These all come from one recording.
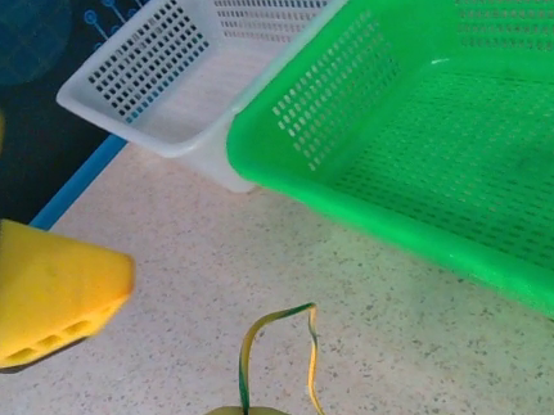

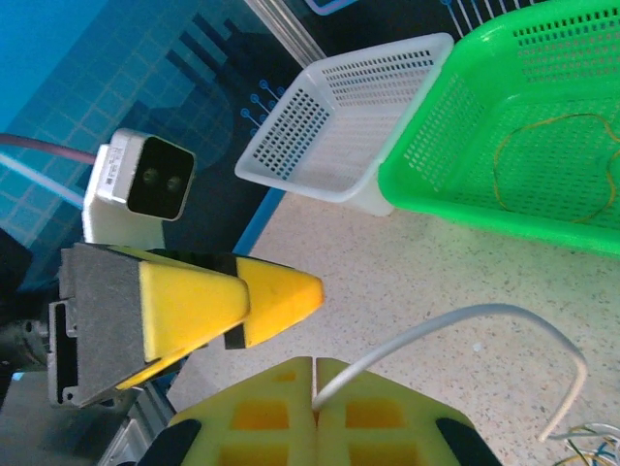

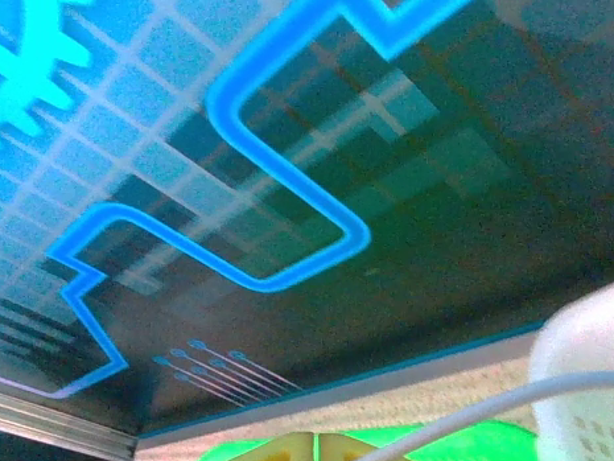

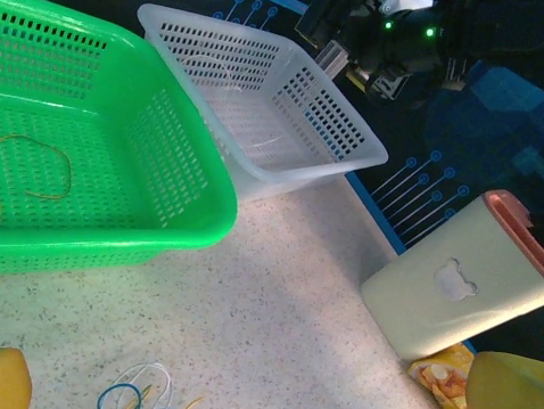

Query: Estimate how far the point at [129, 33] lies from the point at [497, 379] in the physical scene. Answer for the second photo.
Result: 70.7 centimeters
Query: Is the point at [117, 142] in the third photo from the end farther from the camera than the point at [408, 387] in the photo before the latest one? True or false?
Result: False
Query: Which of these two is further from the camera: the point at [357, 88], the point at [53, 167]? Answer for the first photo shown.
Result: The point at [53, 167]
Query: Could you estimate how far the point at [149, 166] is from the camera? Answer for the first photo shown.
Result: 62.4 centimeters
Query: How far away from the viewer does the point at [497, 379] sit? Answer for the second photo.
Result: 33.4 centimeters
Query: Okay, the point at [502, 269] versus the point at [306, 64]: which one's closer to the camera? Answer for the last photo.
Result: The point at [502, 269]
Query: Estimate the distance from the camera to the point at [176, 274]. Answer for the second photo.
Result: 13.3 centimeters
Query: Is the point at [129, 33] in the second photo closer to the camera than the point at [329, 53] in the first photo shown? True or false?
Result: False
